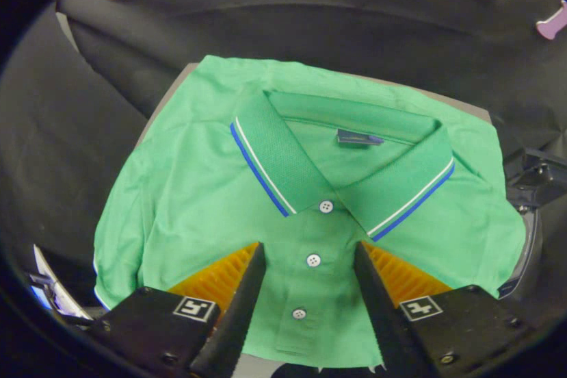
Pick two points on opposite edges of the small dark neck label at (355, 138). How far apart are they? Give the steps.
True size ≈ 3.1 cm
Opposite edges: (337, 135), (380, 144)
Size in pixels = sqrt((380 - 337)^2 + (144 - 135)^2) = 44 px
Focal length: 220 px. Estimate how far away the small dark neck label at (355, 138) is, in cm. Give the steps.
Depth = focal length * true size / size in pixels = 220 * 3.1 / 44 = 15.5 cm
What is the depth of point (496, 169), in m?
0.146
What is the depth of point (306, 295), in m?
0.110
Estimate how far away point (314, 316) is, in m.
0.103
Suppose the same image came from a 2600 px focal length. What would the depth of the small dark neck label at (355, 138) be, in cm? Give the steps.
Depth = focal length * true size / size in pixels = 2600 * 3.1 / 44 = 183.2 cm
